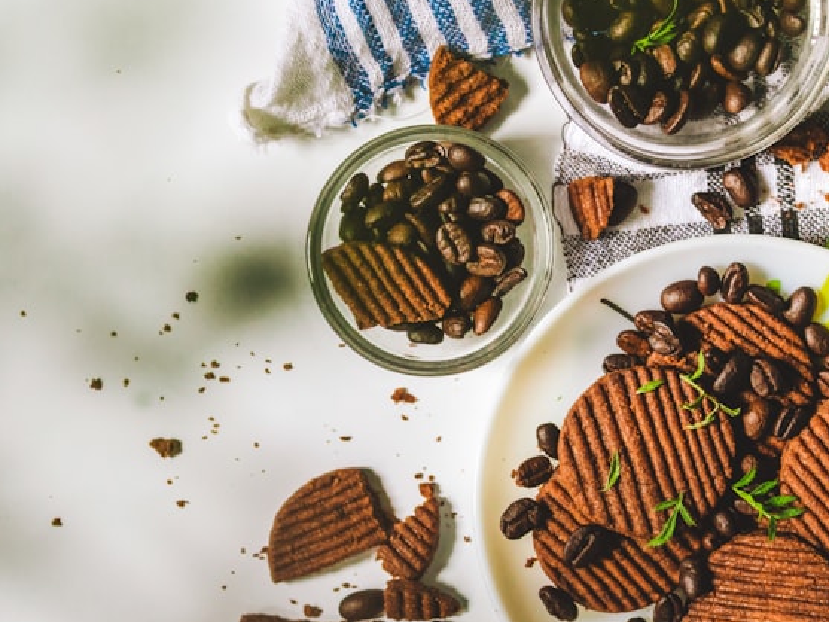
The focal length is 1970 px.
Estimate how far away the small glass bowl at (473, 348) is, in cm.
71.7
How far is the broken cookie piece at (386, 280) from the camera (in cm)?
70.9
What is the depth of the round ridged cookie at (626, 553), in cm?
72.6
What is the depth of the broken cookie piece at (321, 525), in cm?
74.4
